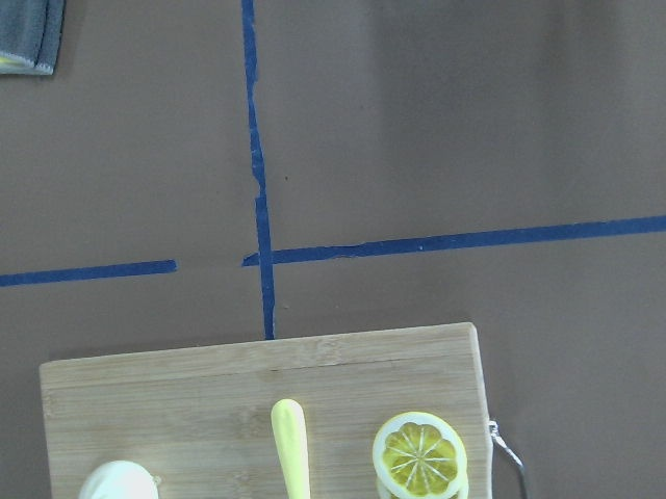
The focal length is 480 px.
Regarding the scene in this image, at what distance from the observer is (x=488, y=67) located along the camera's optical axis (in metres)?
0.33

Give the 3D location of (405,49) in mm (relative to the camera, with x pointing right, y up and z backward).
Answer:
(50, 140, -338)

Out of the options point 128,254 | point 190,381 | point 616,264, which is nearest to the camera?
point 616,264

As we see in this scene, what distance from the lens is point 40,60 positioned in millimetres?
386

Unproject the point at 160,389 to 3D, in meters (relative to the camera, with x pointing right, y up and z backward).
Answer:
(-0.128, -0.104, -0.355)

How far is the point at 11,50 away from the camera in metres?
0.38

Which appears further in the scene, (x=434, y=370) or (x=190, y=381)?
(x=190, y=381)

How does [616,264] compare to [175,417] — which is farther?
[175,417]

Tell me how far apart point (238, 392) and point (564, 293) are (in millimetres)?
233

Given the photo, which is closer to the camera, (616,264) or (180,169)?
(616,264)

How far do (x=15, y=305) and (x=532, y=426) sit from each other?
1.352ft

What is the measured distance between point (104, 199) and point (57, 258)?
2.53 inches

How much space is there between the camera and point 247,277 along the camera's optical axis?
1.181ft

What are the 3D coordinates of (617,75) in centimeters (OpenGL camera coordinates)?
(18.4, 11.2, -31.1)

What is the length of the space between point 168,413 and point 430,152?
10.52 inches

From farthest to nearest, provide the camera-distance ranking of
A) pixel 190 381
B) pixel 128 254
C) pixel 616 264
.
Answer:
pixel 128 254 > pixel 190 381 > pixel 616 264

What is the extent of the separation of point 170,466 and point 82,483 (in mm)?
77

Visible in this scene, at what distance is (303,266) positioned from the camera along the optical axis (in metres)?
0.35

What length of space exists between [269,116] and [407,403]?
0.743 feet

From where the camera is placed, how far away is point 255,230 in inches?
14.14

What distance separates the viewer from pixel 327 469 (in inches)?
12.92

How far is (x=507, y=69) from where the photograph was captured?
325mm

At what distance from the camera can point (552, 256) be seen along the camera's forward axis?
1.044 feet
